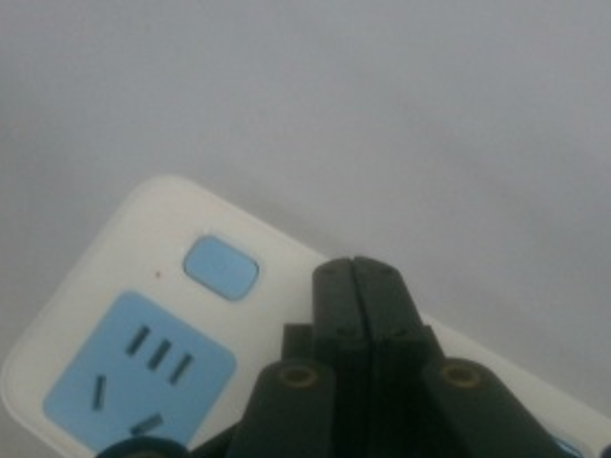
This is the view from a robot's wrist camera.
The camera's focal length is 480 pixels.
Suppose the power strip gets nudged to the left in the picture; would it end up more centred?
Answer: no
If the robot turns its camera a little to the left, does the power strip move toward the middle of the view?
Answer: yes
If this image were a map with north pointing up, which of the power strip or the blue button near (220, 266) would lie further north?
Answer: the blue button
